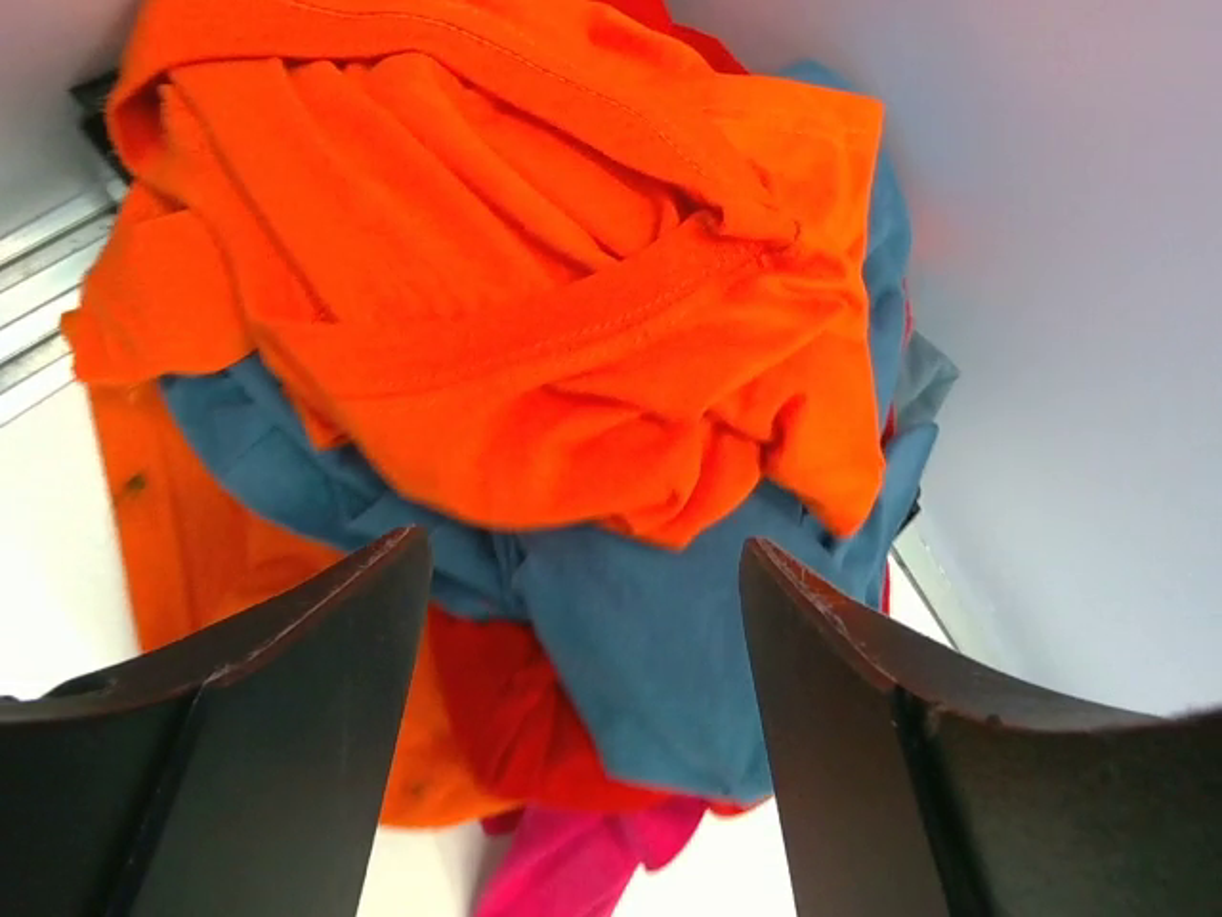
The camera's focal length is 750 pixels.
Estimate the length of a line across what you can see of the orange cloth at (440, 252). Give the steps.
Real span: about 21.5 cm
Opposite edges: (119, 218), (865, 298)
Span in pixels = sqrt((865 - 119)^2 + (298 - 218)^2) = 750 px
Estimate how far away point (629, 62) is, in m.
0.235
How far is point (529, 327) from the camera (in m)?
0.183
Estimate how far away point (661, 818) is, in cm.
26.6
